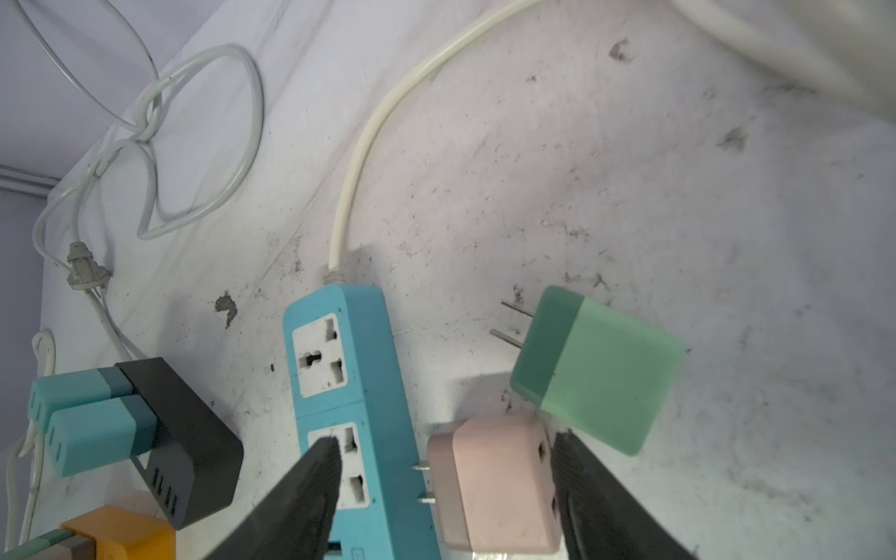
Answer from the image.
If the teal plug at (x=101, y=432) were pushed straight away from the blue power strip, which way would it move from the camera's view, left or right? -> left
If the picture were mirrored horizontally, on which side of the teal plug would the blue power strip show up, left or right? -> left
